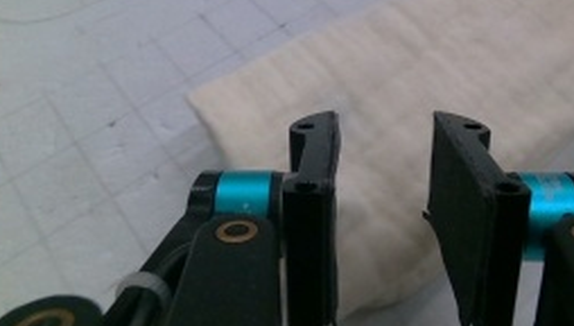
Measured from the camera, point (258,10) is 7.2 in away.
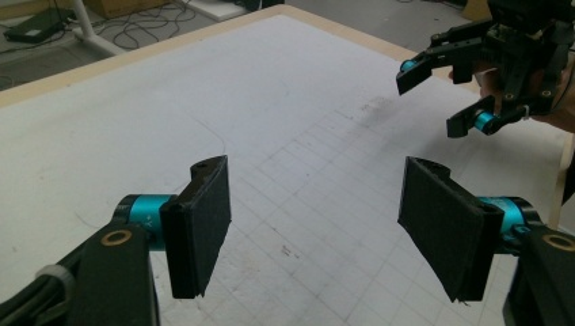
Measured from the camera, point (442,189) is 3.2 in away.
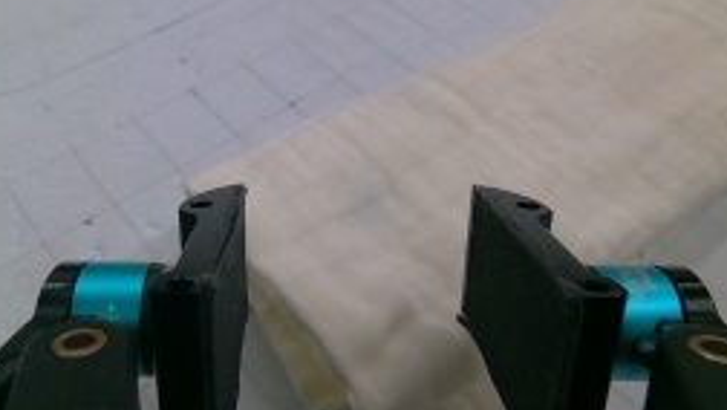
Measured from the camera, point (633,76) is 7.2 in away.
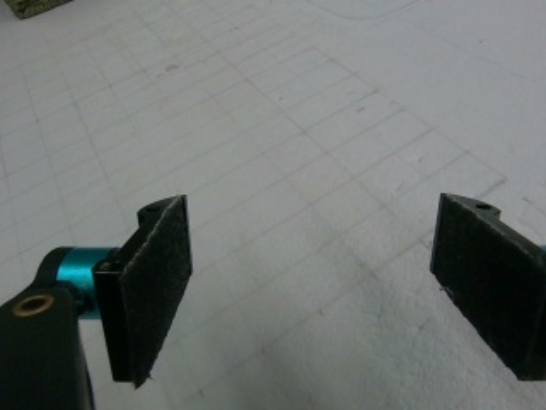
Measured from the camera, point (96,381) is 5.0 in away.
